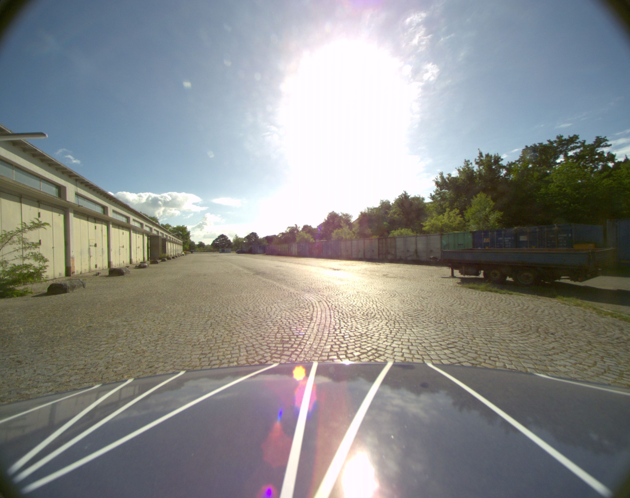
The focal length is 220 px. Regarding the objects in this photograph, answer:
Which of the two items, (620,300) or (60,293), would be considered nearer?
(620,300)

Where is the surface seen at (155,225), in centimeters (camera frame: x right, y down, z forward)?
(-2525, -409, 3484)

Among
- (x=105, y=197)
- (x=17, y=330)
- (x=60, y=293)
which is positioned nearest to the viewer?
(x=17, y=330)

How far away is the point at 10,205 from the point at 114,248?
37.4ft

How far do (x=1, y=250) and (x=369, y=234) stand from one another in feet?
178

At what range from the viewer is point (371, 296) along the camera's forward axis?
7.60 metres

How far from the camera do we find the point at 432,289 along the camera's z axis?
8478 mm

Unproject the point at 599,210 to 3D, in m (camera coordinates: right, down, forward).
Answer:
(33.02, -4.72, 25.84)

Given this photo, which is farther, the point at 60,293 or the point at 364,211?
the point at 364,211

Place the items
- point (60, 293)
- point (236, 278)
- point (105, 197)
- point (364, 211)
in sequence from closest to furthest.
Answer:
1. point (60, 293)
2. point (236, 278)
3. point (105, 197)
4. point (364, 211)

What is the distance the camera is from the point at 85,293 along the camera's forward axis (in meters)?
8.20

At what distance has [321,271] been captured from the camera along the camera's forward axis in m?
16.5

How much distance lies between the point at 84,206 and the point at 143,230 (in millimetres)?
13335

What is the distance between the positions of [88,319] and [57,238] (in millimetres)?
10133

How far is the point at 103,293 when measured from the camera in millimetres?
8199

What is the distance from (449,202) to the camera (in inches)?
1488

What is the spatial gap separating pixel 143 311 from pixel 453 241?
777 inches

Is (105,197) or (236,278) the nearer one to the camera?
(236,278)

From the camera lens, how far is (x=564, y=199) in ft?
88.0

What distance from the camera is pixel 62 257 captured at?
11.5 metres

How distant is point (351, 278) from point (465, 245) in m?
10.6

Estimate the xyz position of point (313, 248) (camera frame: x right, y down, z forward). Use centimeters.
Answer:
(-43, -59, 3881)

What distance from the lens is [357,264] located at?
21065 millimetres
